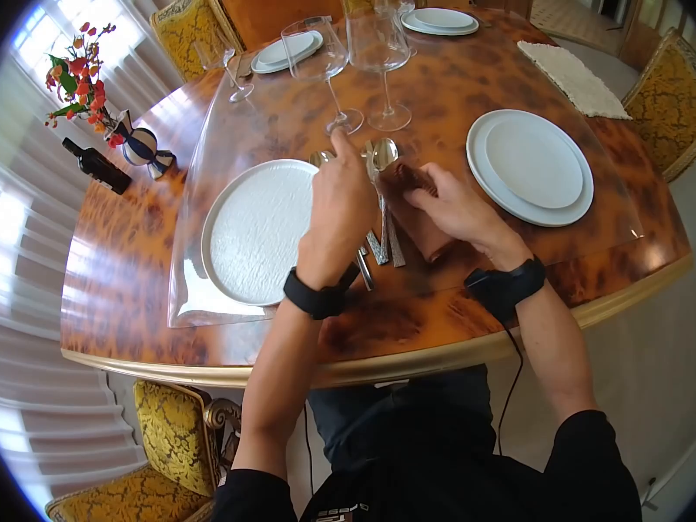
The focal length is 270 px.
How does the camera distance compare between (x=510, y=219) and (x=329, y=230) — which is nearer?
(x=329, y=230)

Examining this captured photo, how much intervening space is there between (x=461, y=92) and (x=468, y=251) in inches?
13.49

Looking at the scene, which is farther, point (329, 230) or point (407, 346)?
point (407, 346)

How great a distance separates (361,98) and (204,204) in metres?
0.373

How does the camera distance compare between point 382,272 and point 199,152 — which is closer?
point 382,272

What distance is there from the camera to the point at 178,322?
15.90 inches

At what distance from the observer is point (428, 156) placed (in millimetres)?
386

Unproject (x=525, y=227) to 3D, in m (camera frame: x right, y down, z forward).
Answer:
(0.250, -0.047, 0.315)

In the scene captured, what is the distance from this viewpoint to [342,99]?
0.468 m

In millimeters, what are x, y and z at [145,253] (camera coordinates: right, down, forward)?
(-465, -16, 481)

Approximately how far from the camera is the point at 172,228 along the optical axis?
19.00 inches

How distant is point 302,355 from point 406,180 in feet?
0.718

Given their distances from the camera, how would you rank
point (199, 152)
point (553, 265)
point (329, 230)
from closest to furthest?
point (329, 230), point (553, 265), point (199, 152)

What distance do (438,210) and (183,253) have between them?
1.507 feet

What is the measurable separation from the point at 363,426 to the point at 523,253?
0.462 metres

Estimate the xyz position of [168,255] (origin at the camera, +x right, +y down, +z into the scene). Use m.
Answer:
(-0.371, -0.012, 0.460)

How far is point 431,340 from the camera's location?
31.0 cm

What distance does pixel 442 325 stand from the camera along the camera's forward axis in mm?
311

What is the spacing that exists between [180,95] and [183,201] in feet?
6.268

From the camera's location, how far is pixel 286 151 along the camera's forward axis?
18.06 inches

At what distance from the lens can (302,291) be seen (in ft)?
0.794

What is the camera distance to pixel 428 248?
289 mm

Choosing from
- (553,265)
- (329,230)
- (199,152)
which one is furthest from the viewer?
(199,152)
